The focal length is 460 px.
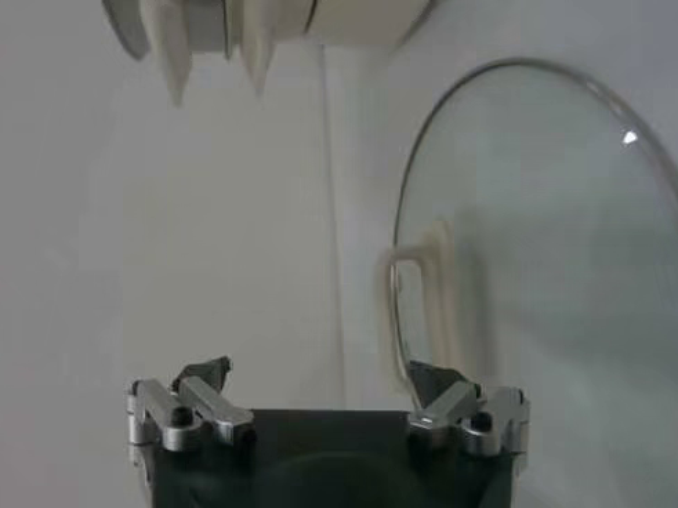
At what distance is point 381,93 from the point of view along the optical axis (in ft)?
1.46

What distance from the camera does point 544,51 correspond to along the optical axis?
0.24 metres

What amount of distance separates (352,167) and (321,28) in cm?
26.4

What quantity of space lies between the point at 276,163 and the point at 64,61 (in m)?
0.31

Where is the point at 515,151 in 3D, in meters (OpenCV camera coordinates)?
(0.102, -0.060, 0.272)

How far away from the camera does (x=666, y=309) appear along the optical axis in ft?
0.64

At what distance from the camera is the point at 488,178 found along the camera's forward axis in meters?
0.30

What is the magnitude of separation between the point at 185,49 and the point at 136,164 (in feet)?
1.23

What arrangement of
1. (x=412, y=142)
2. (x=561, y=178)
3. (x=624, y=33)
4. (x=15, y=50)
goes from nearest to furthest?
1. (x=624, y=33)
2. (x=561, y=178)
3. (x=412, y=142)
4. (x=15, y=50)

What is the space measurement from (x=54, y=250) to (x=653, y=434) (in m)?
0.65

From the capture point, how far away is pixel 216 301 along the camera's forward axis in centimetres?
63.0

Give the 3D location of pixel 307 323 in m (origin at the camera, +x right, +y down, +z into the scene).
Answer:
(-0.048, 0.101, 0.659)

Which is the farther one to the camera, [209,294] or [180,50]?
[209,294]

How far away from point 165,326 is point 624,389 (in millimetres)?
548

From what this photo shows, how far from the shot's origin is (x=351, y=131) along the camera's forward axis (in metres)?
0.55

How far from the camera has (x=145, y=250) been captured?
1.993 feet

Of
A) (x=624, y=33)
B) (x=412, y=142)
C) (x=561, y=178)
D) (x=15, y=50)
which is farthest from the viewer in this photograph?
(x=15, y=50)

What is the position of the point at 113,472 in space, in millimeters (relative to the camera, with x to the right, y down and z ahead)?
(-314, 305, 604)

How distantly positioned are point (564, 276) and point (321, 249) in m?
0.44

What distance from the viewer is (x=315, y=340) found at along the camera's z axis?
0.66 metres

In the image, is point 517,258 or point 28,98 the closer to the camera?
point 517,258

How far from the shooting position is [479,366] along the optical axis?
328 millimetres
